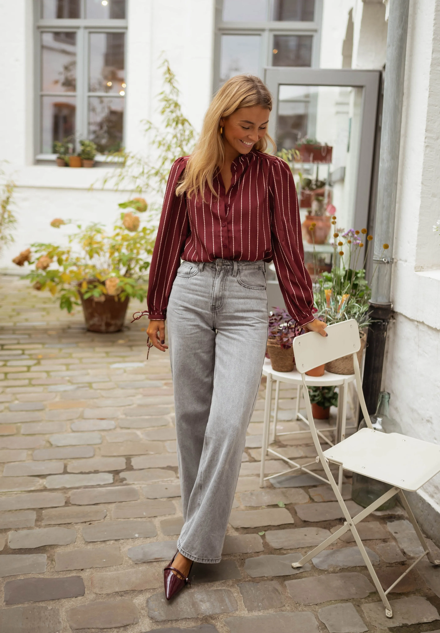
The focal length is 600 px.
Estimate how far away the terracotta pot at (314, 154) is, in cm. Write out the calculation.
Edge pixels: (296, 148), (332, 150)
True span ≈ 32.9 cm
Span in the image = √((332 − 296)² + (150 − 148)²) = 36 px
Depth = focal length × true span / span in the image = 600 × 32.9 / 36 = 548.3 cm
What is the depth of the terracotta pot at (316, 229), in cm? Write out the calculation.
Edge pixels: (302, 227), (331, 227)
True span ≈ 26.0 cm
Span in the image = 331 − 302 = 29 px
Depth = focal length × true span / span in the image = 600 × 26.0 / 29 = 537.9 cm
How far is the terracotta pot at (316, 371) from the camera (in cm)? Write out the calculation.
Edge pixels: (305, 373), (325, 364)
True span ≈ 12.4 cm
Span in the image = √((325 − 305)² + (373 − 364)²) = 22 px
Depth = focal length × true span / span in the image = 600 × 12.4 / 22 = 338.2 cm
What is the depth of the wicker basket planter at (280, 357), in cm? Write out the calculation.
Edge pixels: (276, 339), (276, 371)
True span ≈ 18.1 cm
Span in the image = 371 − 339 = 32 px
Depth = focal length × true span / span in the image = 600 × 18.1 / 32 = 339.4 cm
